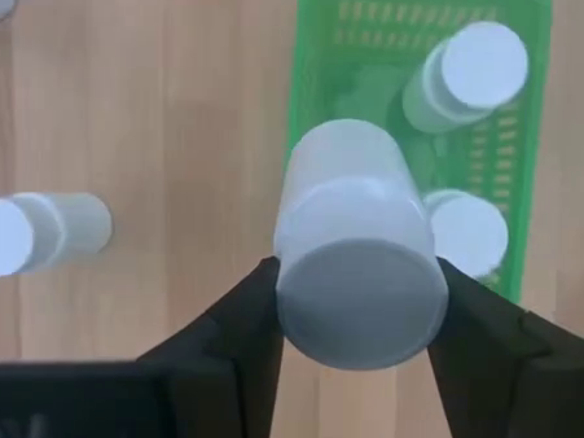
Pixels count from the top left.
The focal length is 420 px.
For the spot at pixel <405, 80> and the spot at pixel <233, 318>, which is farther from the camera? The spot at pixel <405, 80>
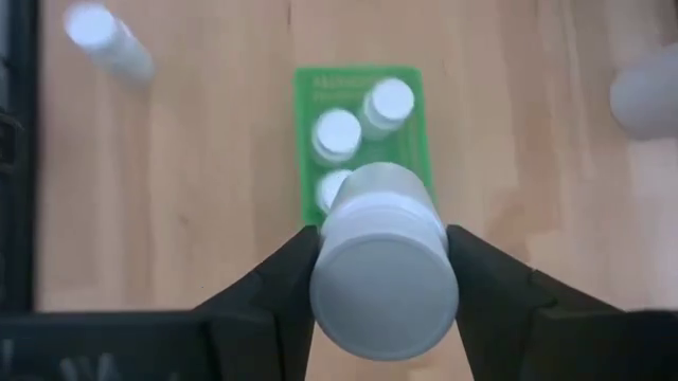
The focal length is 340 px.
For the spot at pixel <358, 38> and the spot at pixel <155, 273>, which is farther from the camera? The spot at pixel <358, 38>
